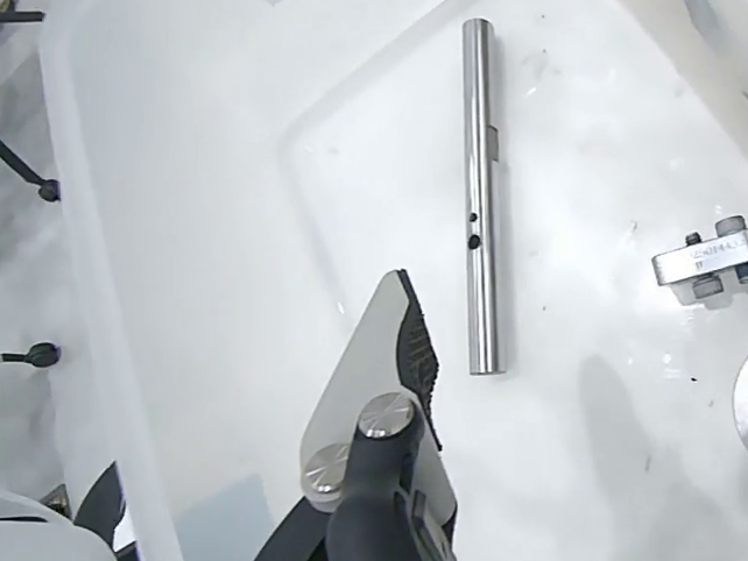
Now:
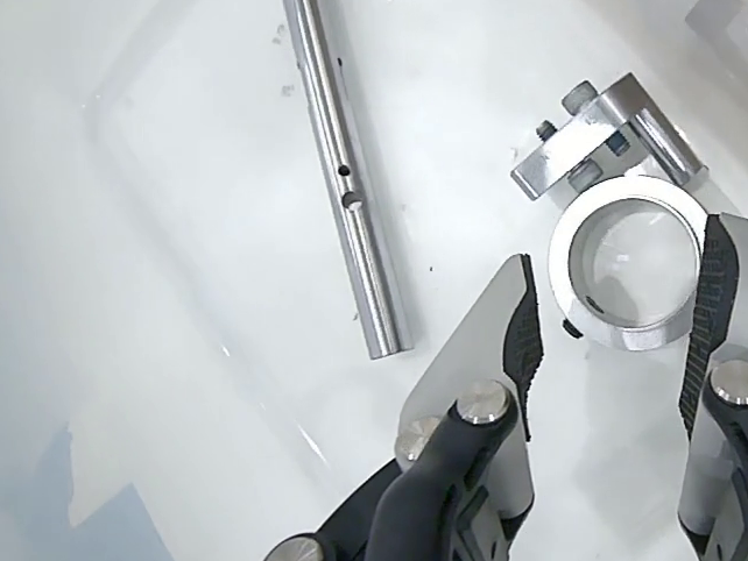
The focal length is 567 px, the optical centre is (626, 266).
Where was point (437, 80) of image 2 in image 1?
[583, 157]
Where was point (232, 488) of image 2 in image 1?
hidden
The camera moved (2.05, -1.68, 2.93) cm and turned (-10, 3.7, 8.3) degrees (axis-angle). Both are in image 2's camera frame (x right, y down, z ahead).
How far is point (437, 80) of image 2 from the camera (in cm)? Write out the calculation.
Match in image 1: (583, 157)
Lens distortion: small
Without the rotation = (583, 157) rotated by (10, -3.7, -8.3) degrees = (519, 59)
Disparity in x = 519 - 437 = 82 px
Pixels from centre = 519 - 626 = -107 px
Depth = (focal length × move right - pixels from centre × move ahead) / disparity = (567 × 2.05 - (-107) × 2.93) / 82 = (1162.35 - (-313.51)) / 82 = 1475.86 / 82 = 18.0 cm
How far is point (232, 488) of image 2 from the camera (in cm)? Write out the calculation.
Match in image 1: hidden, so can't triangulate
Estimated depth ≈ 20.8 cm
